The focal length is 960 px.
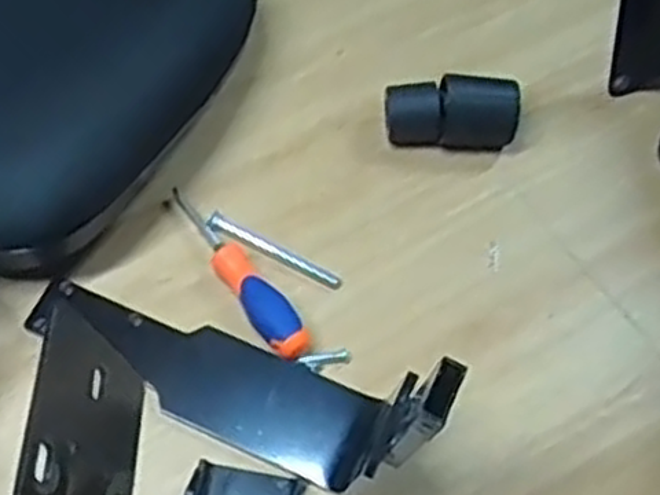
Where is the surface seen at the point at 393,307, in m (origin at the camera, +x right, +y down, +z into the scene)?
(0.051, 0.048, 0.767)

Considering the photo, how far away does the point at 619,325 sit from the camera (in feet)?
2.518

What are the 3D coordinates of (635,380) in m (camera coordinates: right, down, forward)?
(0.235, 0.103, 0.743)

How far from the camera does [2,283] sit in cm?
75.6

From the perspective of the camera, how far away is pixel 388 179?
0.836 metres

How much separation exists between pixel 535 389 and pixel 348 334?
0.148 m

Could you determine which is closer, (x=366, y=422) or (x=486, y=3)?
(x=366, y=422)

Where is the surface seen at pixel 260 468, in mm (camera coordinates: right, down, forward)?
(-51, 161, 688)

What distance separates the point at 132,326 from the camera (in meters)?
0.734

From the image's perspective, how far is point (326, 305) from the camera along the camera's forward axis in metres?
0.761

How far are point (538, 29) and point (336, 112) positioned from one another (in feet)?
0.869

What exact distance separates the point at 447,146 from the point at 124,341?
1.080ft

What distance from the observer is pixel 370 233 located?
0.807 meters

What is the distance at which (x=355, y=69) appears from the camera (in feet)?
2.925

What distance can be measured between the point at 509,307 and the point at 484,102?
0.179 m

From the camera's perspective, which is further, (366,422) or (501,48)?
(501,48)

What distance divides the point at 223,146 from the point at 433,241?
0.200 metres

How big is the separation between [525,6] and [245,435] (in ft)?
1.759

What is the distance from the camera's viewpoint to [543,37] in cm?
98.1

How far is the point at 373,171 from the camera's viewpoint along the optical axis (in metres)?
0.841
